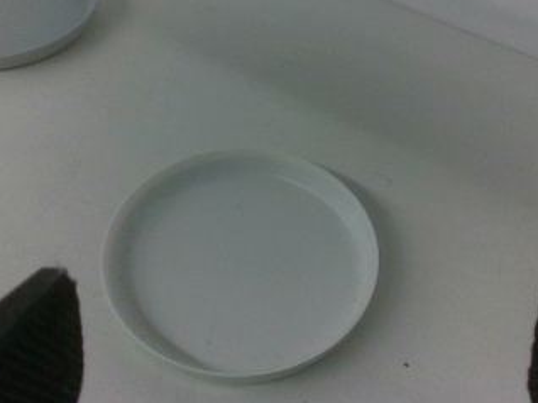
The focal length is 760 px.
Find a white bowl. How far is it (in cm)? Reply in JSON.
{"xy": [242, 259], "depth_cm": 52.6}
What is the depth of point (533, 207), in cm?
57.0
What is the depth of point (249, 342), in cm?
47.9
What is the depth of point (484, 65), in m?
0.694
